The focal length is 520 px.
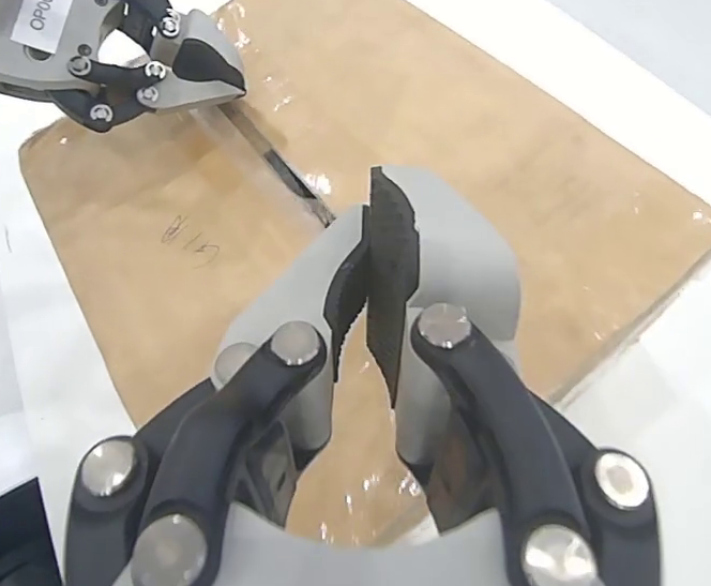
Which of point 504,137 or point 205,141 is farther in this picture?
point 205,141

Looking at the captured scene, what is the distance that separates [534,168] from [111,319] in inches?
8.31

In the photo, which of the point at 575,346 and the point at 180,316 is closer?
the point at 575,346

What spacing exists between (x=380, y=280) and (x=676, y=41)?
4.413 ft

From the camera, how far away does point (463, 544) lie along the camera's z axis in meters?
0.066

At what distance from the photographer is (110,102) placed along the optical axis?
0.788ft

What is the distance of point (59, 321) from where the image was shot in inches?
18.19

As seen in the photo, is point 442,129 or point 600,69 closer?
point 442,129

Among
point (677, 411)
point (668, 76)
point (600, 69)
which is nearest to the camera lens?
point (677, 411)

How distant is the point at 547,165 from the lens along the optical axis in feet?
0.716

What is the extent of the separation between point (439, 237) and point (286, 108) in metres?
0.202

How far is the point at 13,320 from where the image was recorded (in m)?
0.475

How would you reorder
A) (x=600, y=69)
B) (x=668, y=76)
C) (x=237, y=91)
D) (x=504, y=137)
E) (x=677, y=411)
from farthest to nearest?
1. (x=668, y=76)
2. (x=600, y=69)
3. (x=677, y=411)
4. (x=237, y=91)
5. (x=504, y=137)

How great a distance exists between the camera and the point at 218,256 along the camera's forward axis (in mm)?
250

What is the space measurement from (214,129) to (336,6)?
10.6 centimetres

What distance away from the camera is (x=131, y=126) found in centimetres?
29.6

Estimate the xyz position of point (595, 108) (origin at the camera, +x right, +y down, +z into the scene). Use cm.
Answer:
(19.7, -15.0, 39.9)

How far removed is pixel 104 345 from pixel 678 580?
1.091 ft

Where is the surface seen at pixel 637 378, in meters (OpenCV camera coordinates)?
(0.180, 0.057, 0.333)

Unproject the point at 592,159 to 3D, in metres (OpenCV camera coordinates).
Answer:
(0.102, -0.057, 0.213)

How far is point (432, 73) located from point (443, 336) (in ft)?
0.679

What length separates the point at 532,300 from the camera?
200mm

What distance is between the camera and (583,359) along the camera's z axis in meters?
0.188
